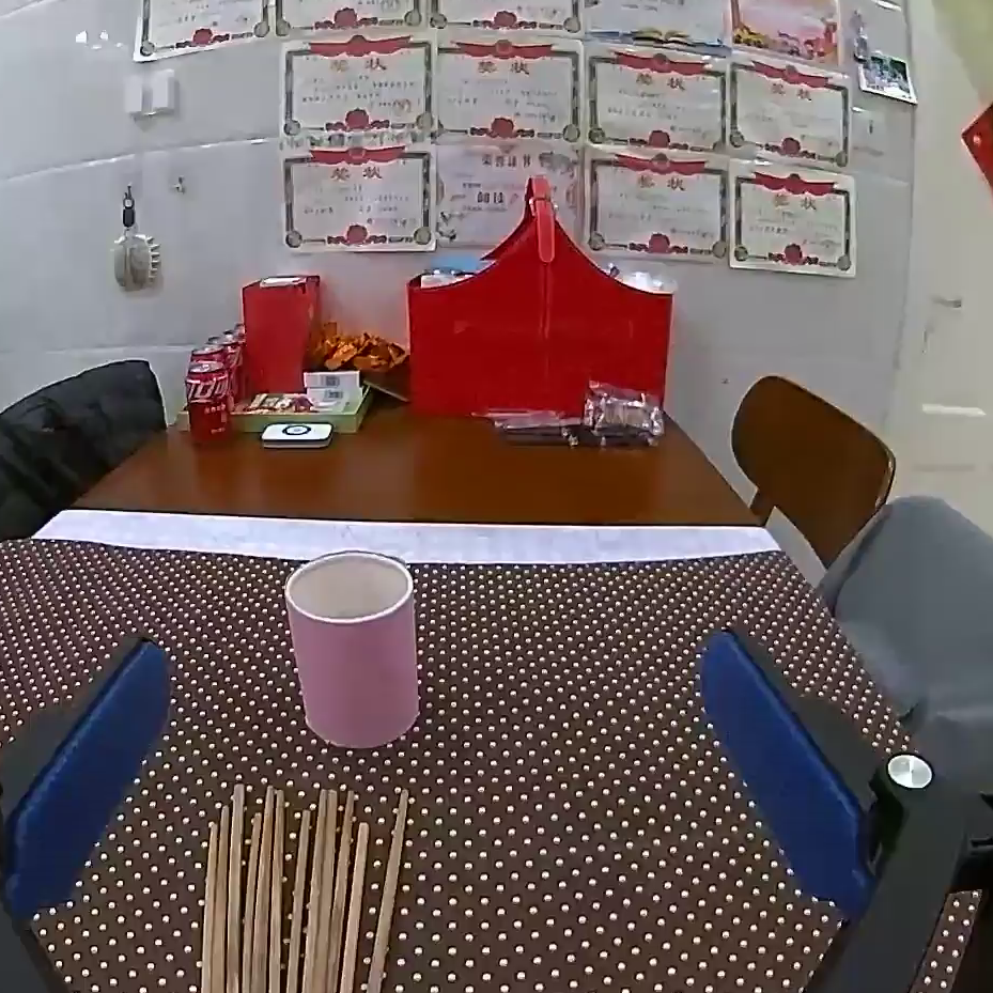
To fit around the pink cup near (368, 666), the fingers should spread 7 centimeters.
